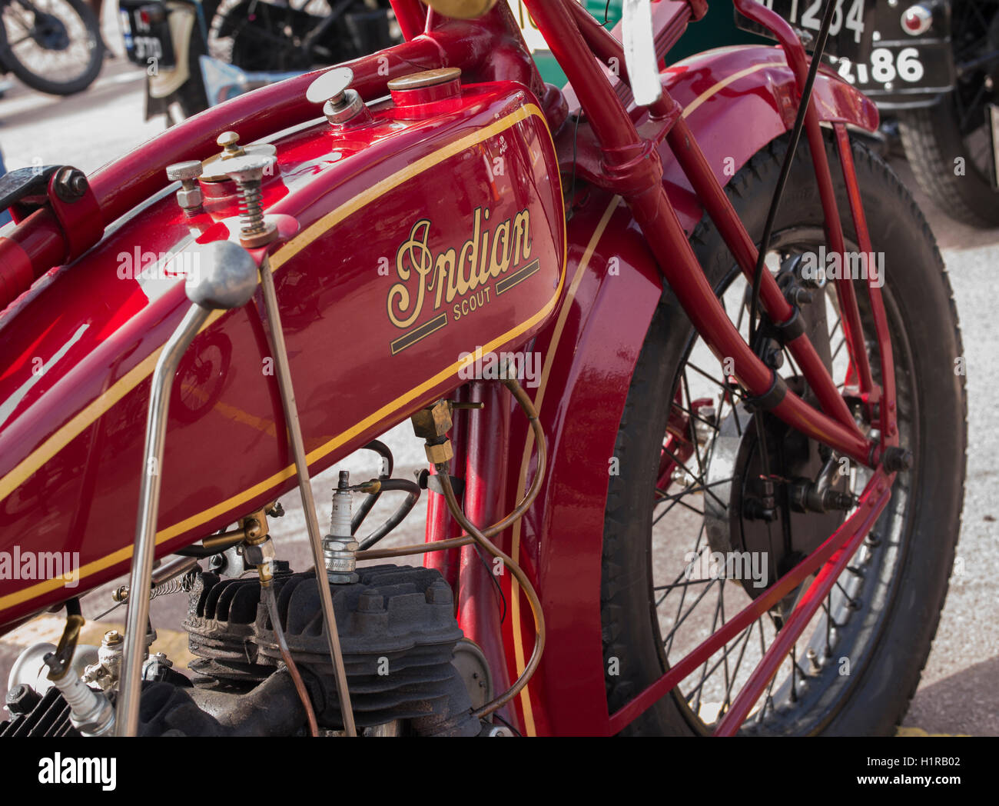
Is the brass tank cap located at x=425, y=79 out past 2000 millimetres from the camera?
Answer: Nope
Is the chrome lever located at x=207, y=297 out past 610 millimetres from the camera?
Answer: Yep
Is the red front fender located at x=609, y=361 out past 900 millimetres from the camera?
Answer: Yep
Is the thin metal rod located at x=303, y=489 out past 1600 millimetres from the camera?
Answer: Nope
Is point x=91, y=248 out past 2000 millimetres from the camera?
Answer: Nope
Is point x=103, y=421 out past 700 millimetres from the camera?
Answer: Yep
